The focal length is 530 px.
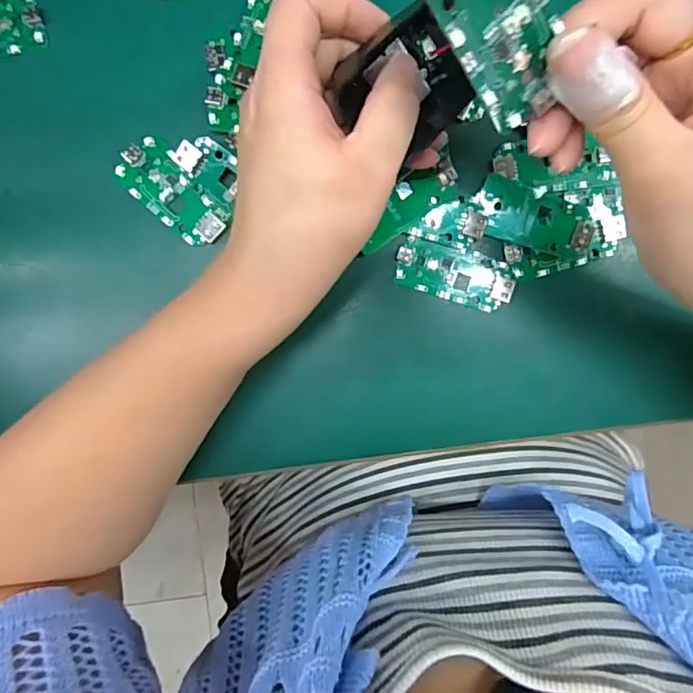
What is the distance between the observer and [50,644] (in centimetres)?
21.1

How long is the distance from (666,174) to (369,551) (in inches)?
7.40

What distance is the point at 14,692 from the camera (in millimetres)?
195

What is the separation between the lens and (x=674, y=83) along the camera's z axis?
0.150m

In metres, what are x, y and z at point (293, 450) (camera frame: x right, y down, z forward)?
(-0.028, 0.056, 0.304)

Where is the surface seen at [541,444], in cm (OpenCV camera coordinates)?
(13.3, 6.4, 35.1)

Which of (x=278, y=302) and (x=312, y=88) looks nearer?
(x=312, y=88)

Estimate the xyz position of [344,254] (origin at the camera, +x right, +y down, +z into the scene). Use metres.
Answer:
(0.000, -0.035, 0.197)

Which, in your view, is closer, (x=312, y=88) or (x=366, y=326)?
(x=312, y=88)

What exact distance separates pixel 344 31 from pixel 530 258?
0.148 m

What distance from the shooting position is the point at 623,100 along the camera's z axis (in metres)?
0.143

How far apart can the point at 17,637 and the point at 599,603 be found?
21.9cm

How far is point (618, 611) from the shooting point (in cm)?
20.9

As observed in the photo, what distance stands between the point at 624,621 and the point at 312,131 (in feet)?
0.716

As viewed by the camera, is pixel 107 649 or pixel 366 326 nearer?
pixel 107 649

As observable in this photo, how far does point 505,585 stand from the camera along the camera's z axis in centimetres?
23.2

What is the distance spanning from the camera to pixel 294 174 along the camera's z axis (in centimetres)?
17.8

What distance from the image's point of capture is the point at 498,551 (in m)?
0.250

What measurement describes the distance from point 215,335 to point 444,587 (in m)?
0.145

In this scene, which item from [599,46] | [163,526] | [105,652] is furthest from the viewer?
[163,526]

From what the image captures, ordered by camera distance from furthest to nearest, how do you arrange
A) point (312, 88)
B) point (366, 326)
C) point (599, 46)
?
point (366, 326) > point (312, 88) > point (599, 46)

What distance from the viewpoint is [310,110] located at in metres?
0.175

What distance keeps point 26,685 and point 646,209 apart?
0.840 feet
